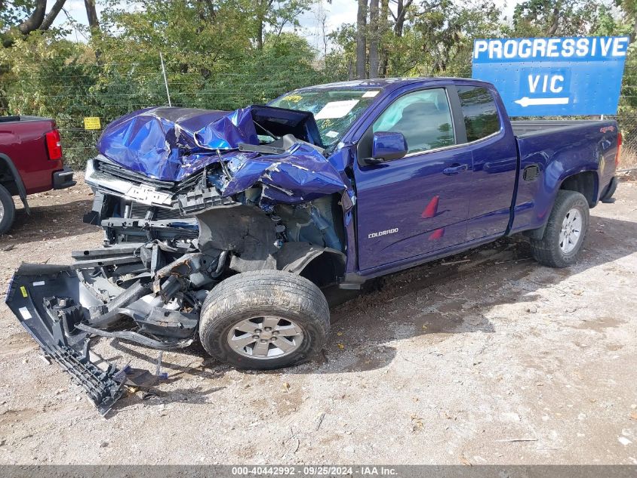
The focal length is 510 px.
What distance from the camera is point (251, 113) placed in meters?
3.59

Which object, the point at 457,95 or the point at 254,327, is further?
the point at 457,95

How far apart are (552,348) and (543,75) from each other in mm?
7251

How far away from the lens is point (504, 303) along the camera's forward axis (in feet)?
15.3

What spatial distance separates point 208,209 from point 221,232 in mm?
242

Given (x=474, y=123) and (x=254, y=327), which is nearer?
(x=254, y=327)

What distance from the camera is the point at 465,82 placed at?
4.58 meters

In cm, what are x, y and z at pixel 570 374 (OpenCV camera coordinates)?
(173, 93, 347)

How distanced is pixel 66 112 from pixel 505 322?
33.6ft

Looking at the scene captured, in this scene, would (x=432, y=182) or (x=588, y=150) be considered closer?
(x=432, y=182)

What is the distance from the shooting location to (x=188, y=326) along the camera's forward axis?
3366 millimetres

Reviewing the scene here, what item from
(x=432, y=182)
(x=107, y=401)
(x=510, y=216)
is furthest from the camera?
(x=510, y=216)

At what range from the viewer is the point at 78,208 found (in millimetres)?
8208

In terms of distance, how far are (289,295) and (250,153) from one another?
0.97 meters

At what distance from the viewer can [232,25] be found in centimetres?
1229

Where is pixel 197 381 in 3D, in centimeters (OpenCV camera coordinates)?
(-81, 96, 339)

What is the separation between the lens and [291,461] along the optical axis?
2.70 m

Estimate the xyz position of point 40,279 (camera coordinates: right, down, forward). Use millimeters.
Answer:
(-2101, 308, 3815)

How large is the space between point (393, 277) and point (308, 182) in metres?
2.23

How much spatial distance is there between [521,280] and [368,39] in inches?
403

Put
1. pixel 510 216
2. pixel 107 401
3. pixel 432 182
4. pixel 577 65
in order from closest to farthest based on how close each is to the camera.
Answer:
pixel 107 401, pixel 432 182, pixel 510 216, pixel 577 65

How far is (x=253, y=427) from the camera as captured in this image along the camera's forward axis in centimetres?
296

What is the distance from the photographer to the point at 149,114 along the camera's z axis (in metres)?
4.24
